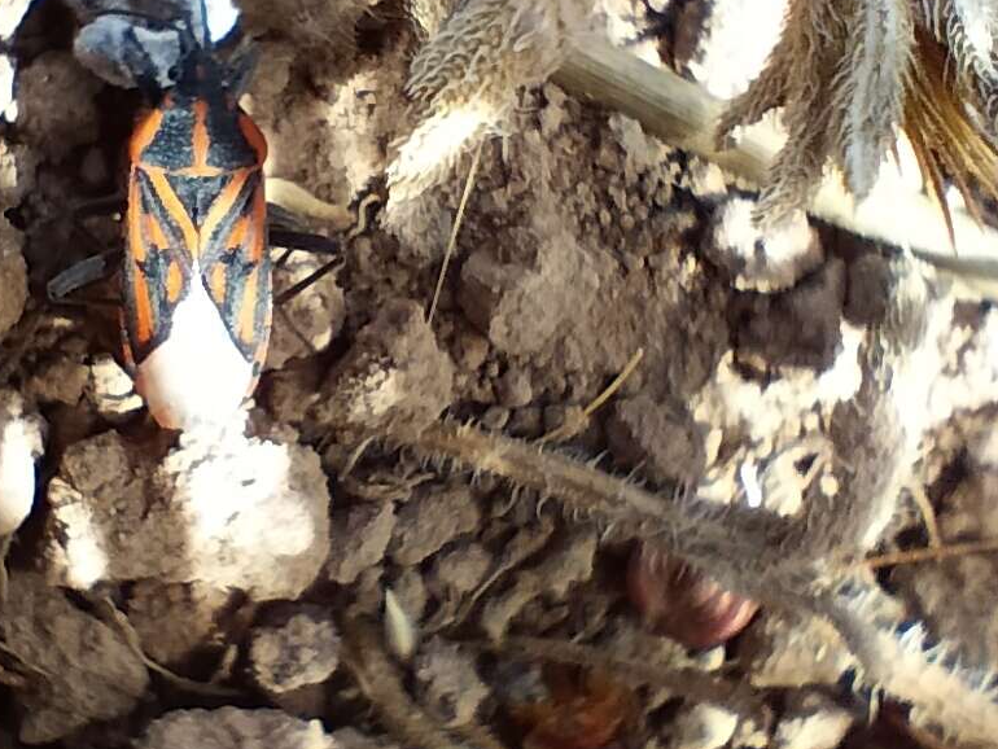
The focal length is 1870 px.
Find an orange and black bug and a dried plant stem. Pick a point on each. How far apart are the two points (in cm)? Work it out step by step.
Orange and black bug: at (191, 228), depth: about 4.3 cm
Dried plant stem: at (635, 508), depth: about 4.5 cm
Difference in the image plane: about 1.3 cm
Depth difference = 4.5 - 4.3 = 0.2 cm
Distance = sqrt(difference in the image plane^2 + depth difference^2) = sqrt(1.3^2 + 0.2^2) = 1.3 cm
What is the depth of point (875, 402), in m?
0.045
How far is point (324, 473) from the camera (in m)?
0.045
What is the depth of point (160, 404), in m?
0.043
